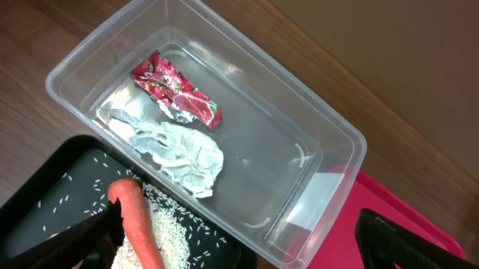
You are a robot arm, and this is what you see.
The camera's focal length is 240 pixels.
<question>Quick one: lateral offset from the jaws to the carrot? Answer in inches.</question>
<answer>Left: 5.3 inches</answer>
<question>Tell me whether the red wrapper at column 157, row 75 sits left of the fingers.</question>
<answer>Yes</answer>
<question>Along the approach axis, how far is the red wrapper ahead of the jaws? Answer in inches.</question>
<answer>10.8 inches</answer>
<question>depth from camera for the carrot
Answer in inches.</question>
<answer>11.1 inches</answer>
